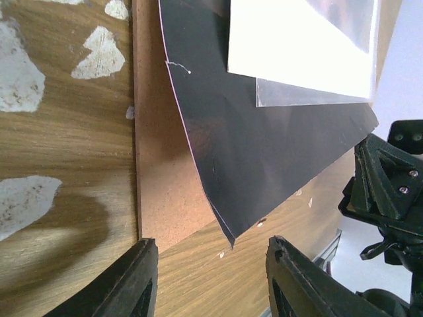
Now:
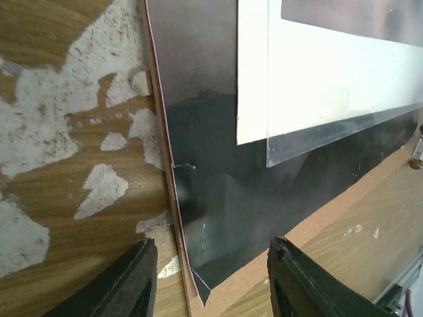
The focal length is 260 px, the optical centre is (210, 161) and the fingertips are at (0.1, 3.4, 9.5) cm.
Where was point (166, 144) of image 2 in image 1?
[159, 37]
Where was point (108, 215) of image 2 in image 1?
[103, 86]
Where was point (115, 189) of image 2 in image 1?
[113, 61]
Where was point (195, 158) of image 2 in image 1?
[190, 64]
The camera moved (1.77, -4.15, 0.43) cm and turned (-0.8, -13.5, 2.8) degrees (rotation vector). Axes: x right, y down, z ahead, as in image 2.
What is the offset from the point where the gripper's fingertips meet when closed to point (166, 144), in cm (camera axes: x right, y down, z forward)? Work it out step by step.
Same point in image 1: (159, 37)
Lens distortion: small
Without the rotation = (159, 37) rotated by (0.8, 13.5, -2.8) degrees = (215, 36)
Shift in y = 36 - 144 = -108 px
Pixels from centre = 36 - 161 = -125 px
Depth = (focal length * move down - pixels from centre * move ahead) / shift = (260 * (-4.15) - (-125) * 0.43) / (-108) = (-1079 - (-53.75)) / (-108) = -1025.25 / (-108) = 9.5 cm
Right of the camera = (x - centre x) * depth / focal length = (166 - 210) * 9.5 / 260 = -1.6 cm
Down from the camera = (y - centre y) * depth / focal length = (144 - 161) * 9.5 / 260 = -0.6 cm
From the fingertips = (right, down, depth) - fingertips = (-1.6, -0.6, 9.5) - (0.1, 3.4, 9.5) = (-1.7, -4.0, 0.0) cm
Is that point where the fingertips would close? no
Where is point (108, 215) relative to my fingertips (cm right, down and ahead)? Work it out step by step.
Same point in image 1: (103, 86)
Lens distortion: small
Without the rotation = (103, 86) rotated by (0.8, 13.5, -2.8) degrees = (166, 91)
Shift in y = 91 - 215 = -124 px
Pixels from centre = 91 - 161 = -70 px
Depth = (focal length * move down - pixels from centre * move ahead) / shift = (260 * (-4.15) - (-70) * 0.43) / (-124) = (-1079 - (-30.1)) / (-124) = -1048.9 / (-124) = 8.5 cm
Right of the camera = (x - centre x) * depth / focal length = (108 - 210) * 8.5 / 260 = -3.3 cm
Down from the camera = (y - centre y) * depth / focal length = (215 - 161) * 8.5 / 260 = 1.8 cm
From the fingertips = (right, down, depth) - fingertips = (-3.3, 1.8, 8.5) - (0.1, 3.4, 9.5) = (-3.4, -1.6, -1.0) cm
Is that point where the fingertips would close? no
